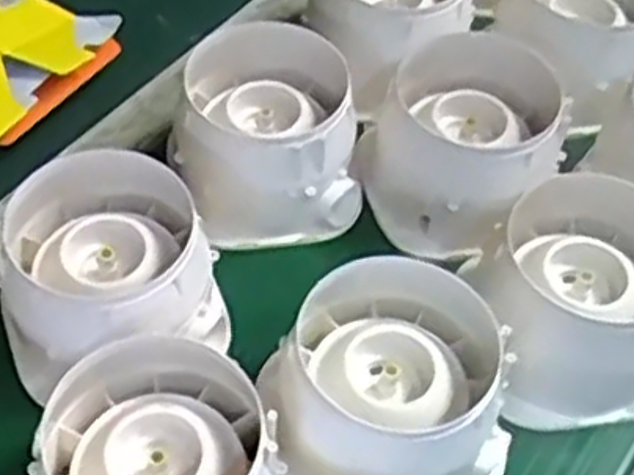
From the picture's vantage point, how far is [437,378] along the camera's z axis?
0.57 m

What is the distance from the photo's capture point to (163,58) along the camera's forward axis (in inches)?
31.57

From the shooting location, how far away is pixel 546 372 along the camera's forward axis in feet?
2.01

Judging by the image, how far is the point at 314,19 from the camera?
0.78 m

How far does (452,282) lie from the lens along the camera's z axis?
0.58m

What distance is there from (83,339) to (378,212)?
251 mm

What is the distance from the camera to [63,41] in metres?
0.74

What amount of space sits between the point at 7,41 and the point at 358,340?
34.9cm

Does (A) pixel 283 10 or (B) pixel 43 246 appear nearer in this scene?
(B) pixel 43 246

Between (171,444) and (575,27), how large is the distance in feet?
1.36

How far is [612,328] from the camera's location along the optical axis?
1.886 ft

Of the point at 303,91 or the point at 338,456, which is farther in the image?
the point at 303,91

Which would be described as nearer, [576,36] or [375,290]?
[375,290]

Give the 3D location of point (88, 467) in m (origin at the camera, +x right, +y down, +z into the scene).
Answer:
(-0.121, 0.122, 0.540)

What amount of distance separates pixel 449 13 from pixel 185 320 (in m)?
0.30

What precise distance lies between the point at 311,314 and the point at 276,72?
207 mm

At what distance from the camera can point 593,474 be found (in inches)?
25.27

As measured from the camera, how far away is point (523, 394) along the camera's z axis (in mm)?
636

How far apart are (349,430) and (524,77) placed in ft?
1.01

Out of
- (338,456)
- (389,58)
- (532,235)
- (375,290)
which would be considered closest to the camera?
(338,456)

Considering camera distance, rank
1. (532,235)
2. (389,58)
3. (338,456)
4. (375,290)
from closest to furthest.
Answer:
(338,456)
(375,290)
(532,235)
(389,58)

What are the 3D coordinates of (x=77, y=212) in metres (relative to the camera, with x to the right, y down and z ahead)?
(-0.156, -0.016, 0.662)

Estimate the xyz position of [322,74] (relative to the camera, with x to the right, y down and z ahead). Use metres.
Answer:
(0.004, -0.115, 0.718)
